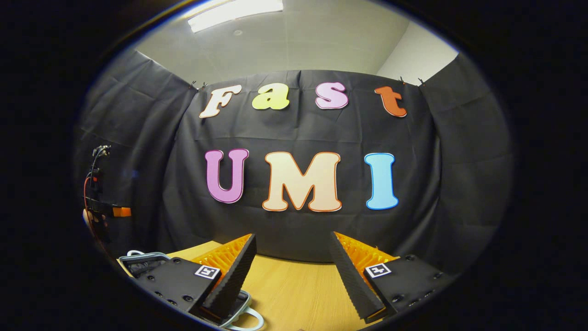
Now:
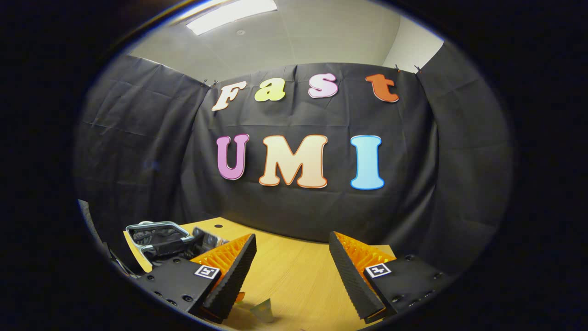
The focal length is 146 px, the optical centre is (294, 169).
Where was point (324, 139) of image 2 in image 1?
[337, 157]
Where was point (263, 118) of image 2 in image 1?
[263, 130]
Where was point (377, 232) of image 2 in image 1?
[387, 250]
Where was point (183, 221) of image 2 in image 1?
[172, 249]
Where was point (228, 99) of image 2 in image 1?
[220, 105]
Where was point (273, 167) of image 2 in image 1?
[279, 189]
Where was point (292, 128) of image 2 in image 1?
[299, 143]
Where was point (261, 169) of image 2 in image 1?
[264, 192]
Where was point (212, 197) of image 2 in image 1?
[203, 221]
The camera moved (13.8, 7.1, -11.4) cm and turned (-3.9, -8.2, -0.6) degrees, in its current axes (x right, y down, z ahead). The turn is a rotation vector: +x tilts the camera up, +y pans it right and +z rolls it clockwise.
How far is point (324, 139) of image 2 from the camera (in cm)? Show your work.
Same point in image 1: (337, 157)
Lens distortion: too large to triangulate
Estimated depth ~ 74.8 cm
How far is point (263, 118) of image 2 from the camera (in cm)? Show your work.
Same point in image 1: (263, 130)
Lens distortion: too large to triangulate
Estimated depth ~ 84.9 cm
